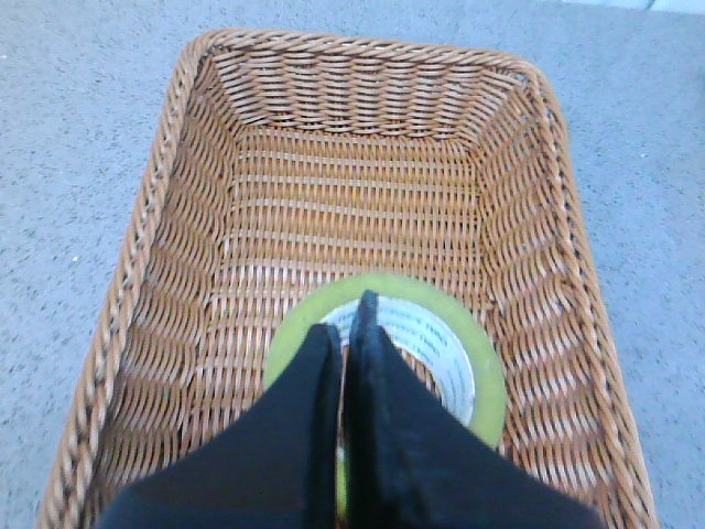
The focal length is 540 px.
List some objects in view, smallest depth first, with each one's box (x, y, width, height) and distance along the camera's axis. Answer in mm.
1. green tape roll: [263, 273, 244, 174], 266 mm
2. brown wicker basket: [39, 30, 619, 498], 374 mm

